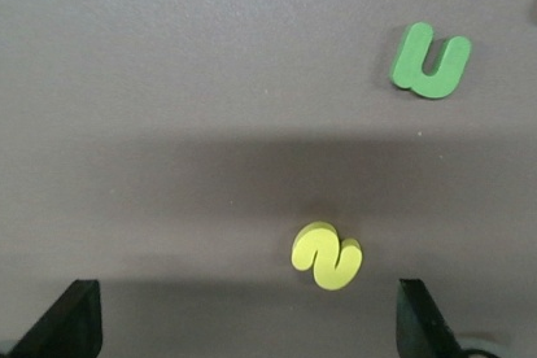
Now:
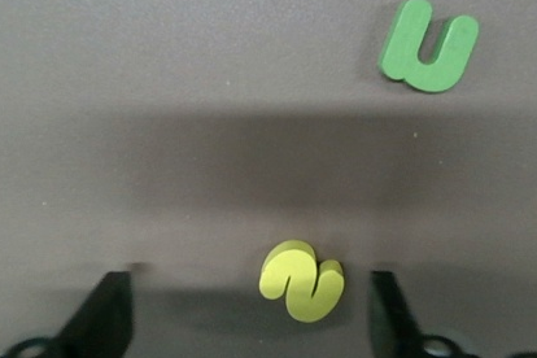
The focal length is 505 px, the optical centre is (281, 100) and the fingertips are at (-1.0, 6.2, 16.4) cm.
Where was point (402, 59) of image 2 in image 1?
[409, 71]
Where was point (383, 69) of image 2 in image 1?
[393, 80]
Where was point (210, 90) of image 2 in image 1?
[251, 97]
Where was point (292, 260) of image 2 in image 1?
[318, 237]
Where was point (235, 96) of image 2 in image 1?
[271, 103]
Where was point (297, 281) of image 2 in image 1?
[323, 255]
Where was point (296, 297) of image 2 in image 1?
[322, 269]
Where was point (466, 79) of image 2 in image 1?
[461, 88]
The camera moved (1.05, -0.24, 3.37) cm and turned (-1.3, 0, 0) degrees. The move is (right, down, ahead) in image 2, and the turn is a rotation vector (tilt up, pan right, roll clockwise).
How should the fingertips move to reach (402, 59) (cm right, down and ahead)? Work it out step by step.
Match in image 1: (409, 71)
Lens distortion: small
Without the rotation = (409, 71) rotated by (1.3, 0, 0) degrees = (409, 59)
Parallax in x = 409 - 402 = 7 px, too small to triangulate
Depth by eye ≈ 14.5 cm
Right of the camera = (x - centre x) × depth / focal length = (402 - 281) × 14.5 / 505 = 3.5 cm
Down from the camera = (y - centre y) × depth / focal length = (59 - 100) × 14.5 / 505 = -1.2 cm
From the fingertips = (right, down, depth) - fingertips = (3.5, -1.2, 14.5) - (-1.0, 6.2, 16.4) = (4.5, -7.4, -1.9) cm
Is that point where the fingertips would close? no
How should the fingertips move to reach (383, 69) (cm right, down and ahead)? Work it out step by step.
Match in image 1: (393, 80)
Lens distortion: small
Without the rotation = (393, 80) rotated by (1.3, 0, 0) degrees = (393, 69)
Parallax in x = 393 - 383 = 10 px
Pixels from centre = 393 - 281 = 112 px
Depth = (focal length × move right - pixels from centre × move ahead) / parallax = (505 × 1.05 - 112 × 3.37) / 10 = (530.25 - 377.44) / 10 = 152.81 / 10 = 15.3 cm
Right of the camera = (x - centre x) × depth / focal length = (383 - 281) × 15.3 / 505 = 3.1 cm
Down from the camera = (y - centre y) × depth / focal length = (69 - 100) × 15.3 / 505 = -0.9 cm
From the fingertips = (right, down, depth) - fingertips = (3.1, -0.9, 15.3) - (-1.0, 6.2, 16.4) = (4.1, -7.1, -1.1) cm
Is that point where the fingertips would close? no
